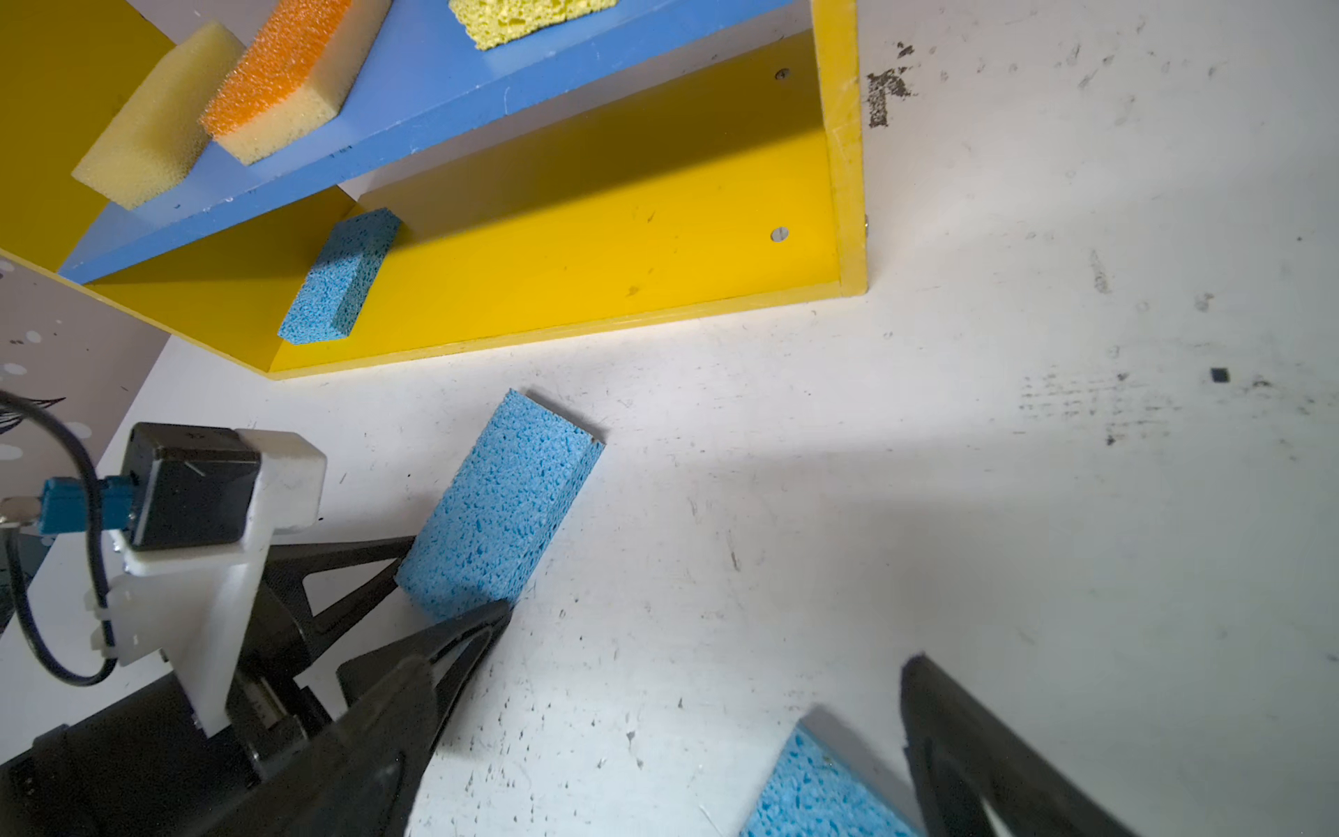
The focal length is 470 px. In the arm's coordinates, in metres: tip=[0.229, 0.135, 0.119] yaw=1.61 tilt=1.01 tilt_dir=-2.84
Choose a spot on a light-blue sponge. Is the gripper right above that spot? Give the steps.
Light-blue sponge: pixel (816, 797)
Where the gripper would land: (775, 685)
Gap right in the image ≈ 0.013 m
Gap up in the image ≈ -0.031 m
Image right, in the arm's axes = (cos(yaw), sin(yaw)) = (cos(1.61), sin(1.61)) = (-0.039, 0.999)
Image up, in the arm's axes = (-sin(yaw), cos(yaw)) = (-0.999, -0.039)
Move = gap right · image right + gap up · image up = 0.013 · (-0.039, 0.999) + (-0.031) · (-0.999, -0.039) = (0.030, 0.014) m
New position = tip + move = (0.229, 0.135) + (0.030, 0.014) = (0.259, 0.149) m
Distance to move = √(0.030² + 0.014²) = 0.033 m
Lined up (within 0.02 m)? 0.033 ≥ 0.02, so no
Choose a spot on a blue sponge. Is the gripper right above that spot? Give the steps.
Blue sponge: pixel (485, 536)
Where the gripper would land: (775, 685)
Gap right in the image ≈ -0.147 m
Gap up in the image ≈ 0.067 m
Image right, in the arm's axes = (cos(yaw), sin(yaw)) = (cos(1.61), sin(1.61)) = (-0.039, 0.999)
Image up, in the arm's axes = (-sin(yaw), cos(yaw)) = (-0.999, -0.039)
Move = gap right · image right + gap up · image up = -0.147 · (-0.039, 0.999) + 0.067 · (-0.999, -0.039) = (-0.061, -0.149) m
New position = tip + move = (0.229, 0.135) + (-0.061, -0.149) = (0.168, -0.014) m
Distance to move = √((-0.061)² + (-0.149)²) = 0.161 m
Lined up (within 0.02 m)? 0.161 ≥ 0.02, so no
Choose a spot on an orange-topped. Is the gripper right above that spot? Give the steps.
Orange-topped: pixel (286, 88)
Where the gripper would land: (775, 685)
Gap right in the image ≈ -0.159 m
Gap up in the image ≈ 0.211 m
Image right, in the arm's axes = (cos(yaw), sin(yaw)) = (cos(1.61), sin(1.61)) = (-0.039, 0.999)
Image up, in the arm's axes = (-sin(yaw), cos(yaw)) = (-0.999, -0.039)
Move = gap right · image right + gap up · image up = -0.159 · (-0.039, 0.999) + 0.211 · (-0.999, -0.039) = (-0.205, -0.167) m
New position = tip + move = (0.229, 0.135) + (-0.205, -0.167) = (0.024, -0.032) m
Distance to move = √((-0.205)² + (-0.167)²) = 0.264 m
Lined up (within 0.02 m)? 0.264 ≥ 0.02, so no
